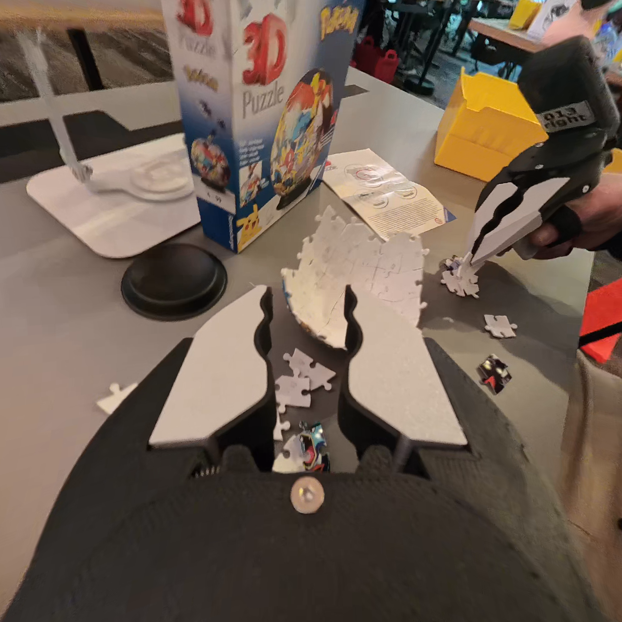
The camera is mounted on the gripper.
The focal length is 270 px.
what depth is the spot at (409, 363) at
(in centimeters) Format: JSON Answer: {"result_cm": 8.2}
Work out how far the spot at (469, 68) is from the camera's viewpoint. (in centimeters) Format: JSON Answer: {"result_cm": 422.3}
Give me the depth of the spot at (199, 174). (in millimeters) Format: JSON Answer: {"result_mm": 232}
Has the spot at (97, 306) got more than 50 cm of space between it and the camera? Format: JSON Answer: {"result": false}
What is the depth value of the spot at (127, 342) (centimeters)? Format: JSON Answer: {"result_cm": 21.5}
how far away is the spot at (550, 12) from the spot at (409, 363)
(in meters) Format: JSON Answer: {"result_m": 2.174}
